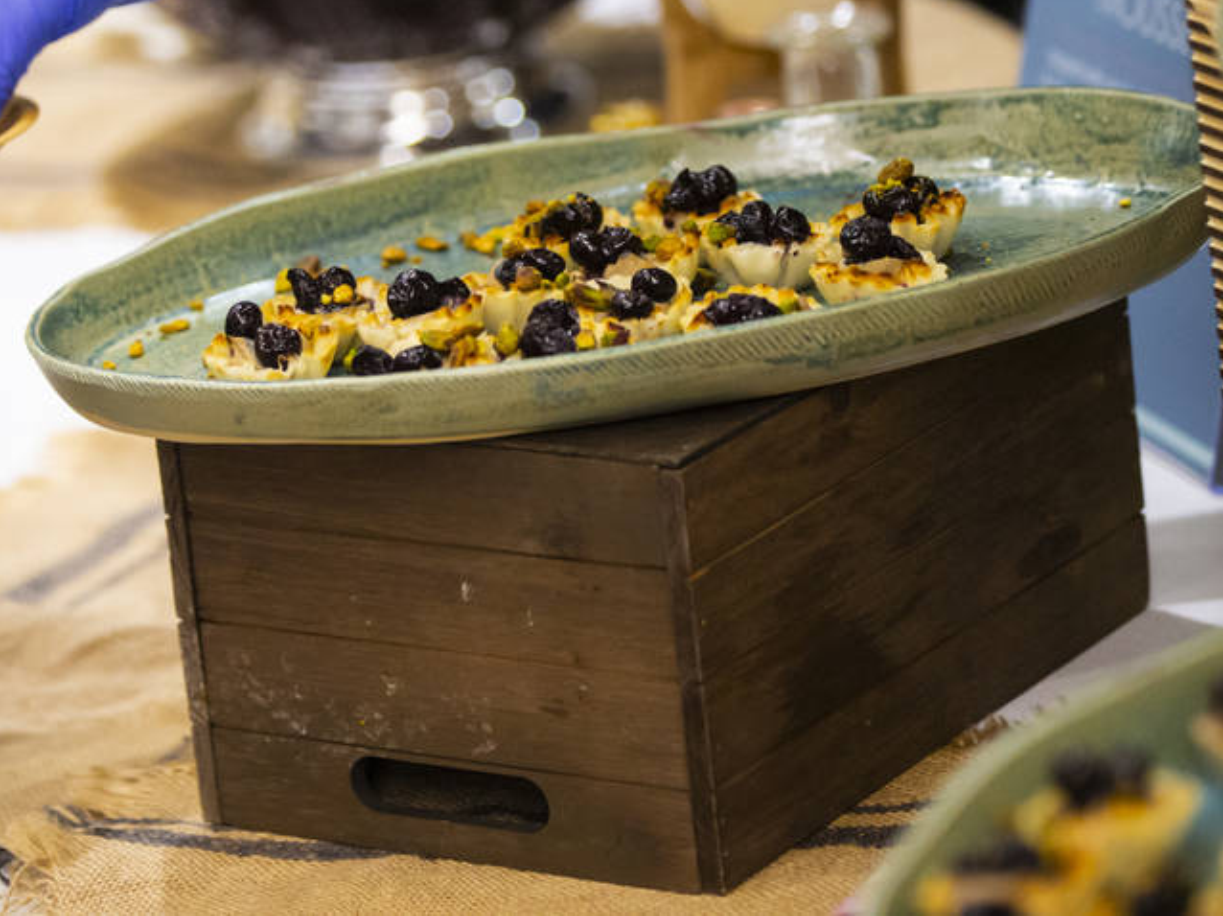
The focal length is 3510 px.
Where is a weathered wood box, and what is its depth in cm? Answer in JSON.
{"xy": [652, 608], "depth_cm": 110.3}
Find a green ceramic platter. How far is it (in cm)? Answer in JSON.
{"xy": [1003, 267], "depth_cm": 113.5}
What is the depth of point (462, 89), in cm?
178.8
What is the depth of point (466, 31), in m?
1.756
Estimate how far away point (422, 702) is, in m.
1.154
